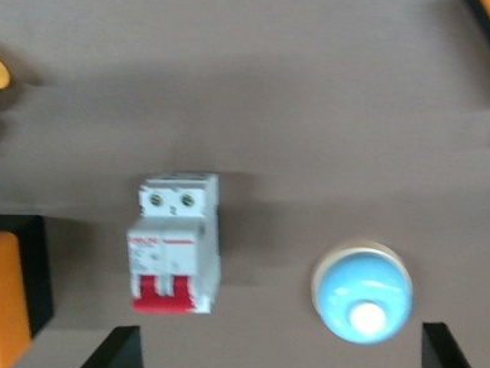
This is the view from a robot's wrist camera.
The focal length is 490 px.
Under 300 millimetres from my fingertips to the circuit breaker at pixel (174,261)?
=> yes
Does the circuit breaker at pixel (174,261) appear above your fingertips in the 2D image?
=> yes
